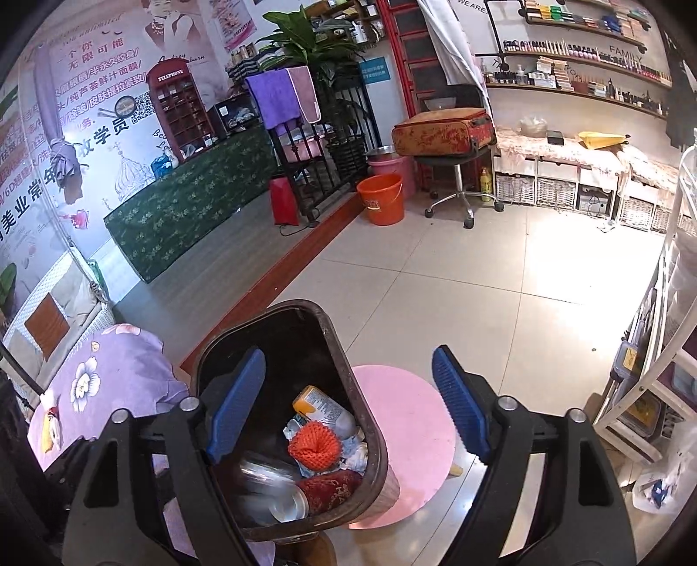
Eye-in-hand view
How far away from the viewer does the round pink stool at (405, 436) sit?
=> around 16.6 in
How far away from the viewer does the tiled floor at (479, 279) sit?
=> around 42.5 in
How far away from the viewer does the spot at pixel (569, 217) sit?
=> around 46.4 in
How far away from the viewer does the spot at pixel (551, 222) sit?
=> around 47.2 in
How far away from the viewer does the spot at pixel (149, 198) sit?
=> around 67.9 in
How far away from the viewer does the spot at pixel (421, 439) sit?
=> around 16.1 in
Depth estimate for the spot at pixel (216, 160), please.
=> around 84.6 in
